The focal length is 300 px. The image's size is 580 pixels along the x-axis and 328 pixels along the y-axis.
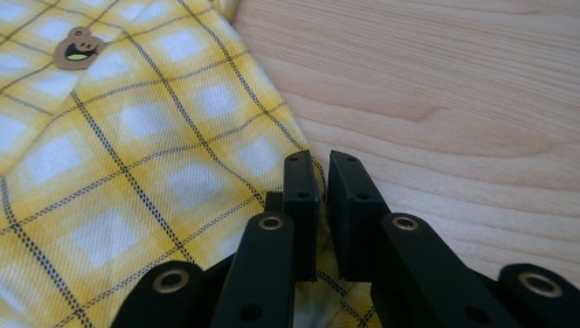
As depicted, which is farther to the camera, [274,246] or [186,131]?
[186,131]

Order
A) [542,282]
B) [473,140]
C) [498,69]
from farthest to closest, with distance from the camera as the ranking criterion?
[498,69]
[473,140]
[542,282]

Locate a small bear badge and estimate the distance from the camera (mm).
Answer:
(80,48), 145 mm

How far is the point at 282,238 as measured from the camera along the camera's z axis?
0.065 metres

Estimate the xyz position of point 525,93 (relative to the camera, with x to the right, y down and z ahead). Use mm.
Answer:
(114, -34, 142)

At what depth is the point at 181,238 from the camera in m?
0.090

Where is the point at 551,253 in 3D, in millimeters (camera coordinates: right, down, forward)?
(95, 33, 107)

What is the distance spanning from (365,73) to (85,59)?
136 millimetres

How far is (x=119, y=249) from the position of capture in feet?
0.290

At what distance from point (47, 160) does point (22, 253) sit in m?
0.029

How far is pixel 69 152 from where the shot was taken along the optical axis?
0.095 metres

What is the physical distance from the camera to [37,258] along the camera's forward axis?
3.28 inches

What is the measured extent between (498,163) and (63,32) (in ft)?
0.705

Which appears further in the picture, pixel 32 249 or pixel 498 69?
pixel 498 69

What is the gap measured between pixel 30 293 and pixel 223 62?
0.103 m

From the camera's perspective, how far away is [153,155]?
3.85 inches

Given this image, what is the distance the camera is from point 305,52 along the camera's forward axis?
15.2cm

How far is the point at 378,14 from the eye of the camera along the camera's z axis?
0.168 metres
